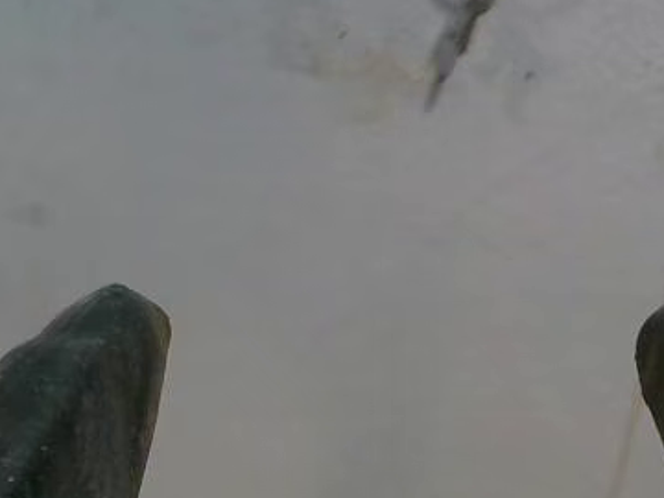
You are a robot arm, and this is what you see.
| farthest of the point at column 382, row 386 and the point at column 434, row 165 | the point at column 382, row 386 |
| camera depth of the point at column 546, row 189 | 19.0 in |
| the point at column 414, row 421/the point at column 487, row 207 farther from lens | the point at column 414, row 421 |
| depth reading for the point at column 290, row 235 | 20.8 in |
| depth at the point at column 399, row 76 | 18.5 in |
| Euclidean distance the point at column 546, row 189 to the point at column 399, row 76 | 4.7 in |
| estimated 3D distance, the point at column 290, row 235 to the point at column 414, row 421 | 7.0 in |
